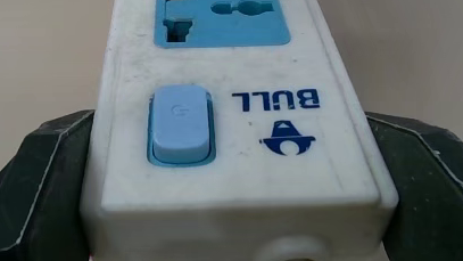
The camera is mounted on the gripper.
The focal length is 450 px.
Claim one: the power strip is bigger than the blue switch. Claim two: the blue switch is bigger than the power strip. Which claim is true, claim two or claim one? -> Claim one
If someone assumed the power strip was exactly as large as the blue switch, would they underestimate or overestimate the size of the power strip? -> Underestimate
